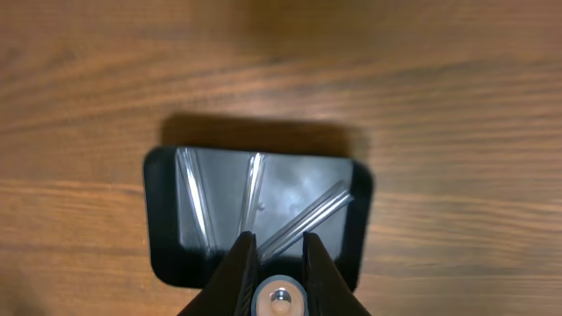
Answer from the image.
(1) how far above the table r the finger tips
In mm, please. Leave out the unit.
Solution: 172
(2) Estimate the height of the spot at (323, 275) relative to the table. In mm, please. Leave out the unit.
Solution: 203
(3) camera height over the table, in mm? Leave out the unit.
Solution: 260
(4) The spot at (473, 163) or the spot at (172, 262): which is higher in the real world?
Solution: spot at (172, 262)
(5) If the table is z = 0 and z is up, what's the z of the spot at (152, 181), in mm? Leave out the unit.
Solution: 30
